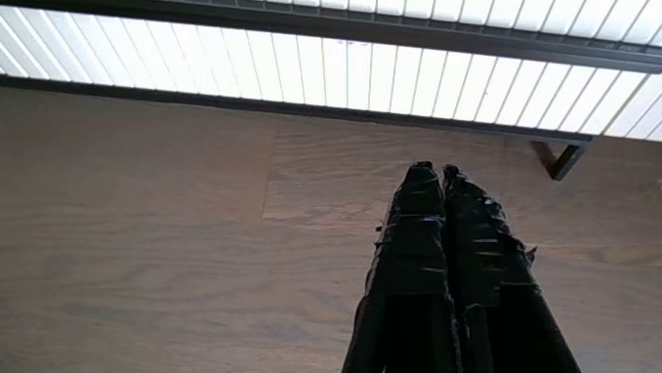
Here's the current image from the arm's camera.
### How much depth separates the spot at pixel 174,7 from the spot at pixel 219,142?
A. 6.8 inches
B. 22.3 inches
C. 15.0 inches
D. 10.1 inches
D.

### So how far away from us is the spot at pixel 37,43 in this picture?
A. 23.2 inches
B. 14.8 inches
A.

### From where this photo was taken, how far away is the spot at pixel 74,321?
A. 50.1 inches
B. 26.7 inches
B.

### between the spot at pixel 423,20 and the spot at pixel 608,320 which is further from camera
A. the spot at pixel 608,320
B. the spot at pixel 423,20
A.

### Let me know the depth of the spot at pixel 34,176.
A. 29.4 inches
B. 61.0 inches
A.

